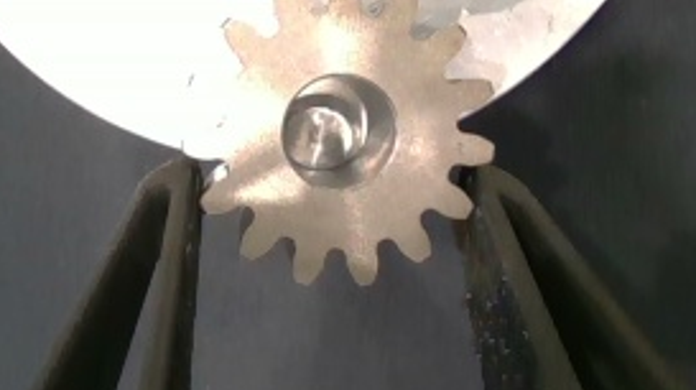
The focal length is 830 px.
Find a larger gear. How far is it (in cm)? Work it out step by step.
Pixel: (340, 144)
Edges: (229, 114), (489, 149)
Apparent size = sqrt((489 - 229)^2 + (149 - 114)^2) = 262 px
Physical size ≈ 3.6 cm
Depth = focal length * physical size / apparent size = 830 * 3.6 / 262 = 11.4 cm
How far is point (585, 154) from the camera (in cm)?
16.5
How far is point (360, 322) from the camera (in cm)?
18.8
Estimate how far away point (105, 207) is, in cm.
17.9
